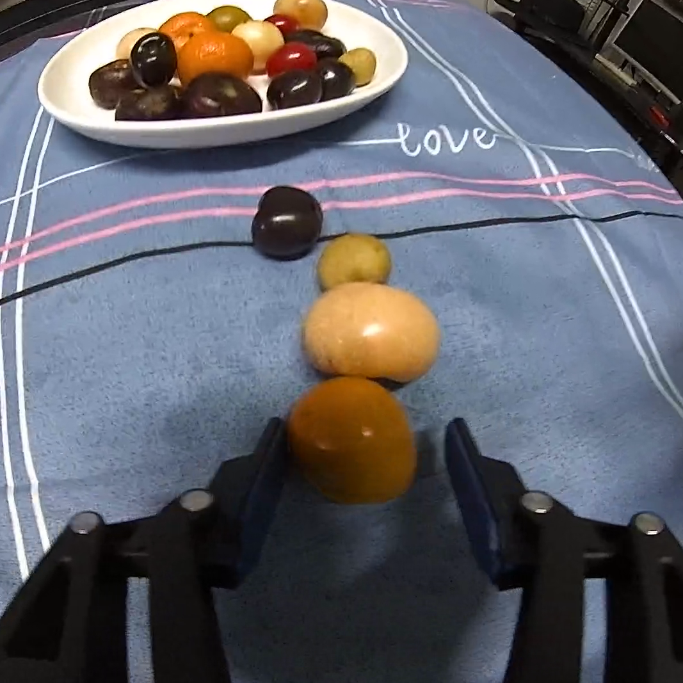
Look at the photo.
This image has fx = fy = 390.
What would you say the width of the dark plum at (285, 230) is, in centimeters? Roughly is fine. about 3 cm
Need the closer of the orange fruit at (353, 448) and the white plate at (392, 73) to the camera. the orange fruit
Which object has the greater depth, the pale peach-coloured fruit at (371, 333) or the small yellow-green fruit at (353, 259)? the small yellow-green fruit
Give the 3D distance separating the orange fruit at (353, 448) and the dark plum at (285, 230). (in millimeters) about 90 mm
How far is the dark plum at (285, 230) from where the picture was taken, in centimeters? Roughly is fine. about 15 cm
